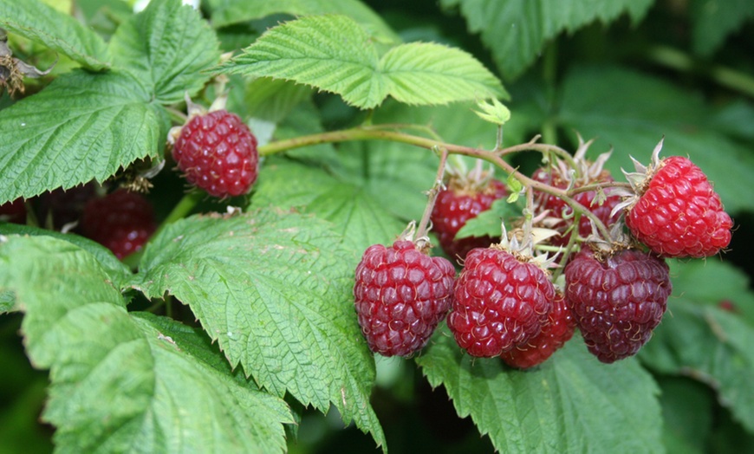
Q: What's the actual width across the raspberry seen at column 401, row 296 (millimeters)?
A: 18
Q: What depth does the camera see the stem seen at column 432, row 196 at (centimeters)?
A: 21.7
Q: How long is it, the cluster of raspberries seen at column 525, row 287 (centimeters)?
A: 7.1
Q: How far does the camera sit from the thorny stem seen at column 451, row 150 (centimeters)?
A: 22.5
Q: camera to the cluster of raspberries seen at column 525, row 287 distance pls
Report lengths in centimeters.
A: 20.6
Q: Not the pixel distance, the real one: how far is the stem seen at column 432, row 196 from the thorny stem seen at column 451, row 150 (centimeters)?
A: 1.3
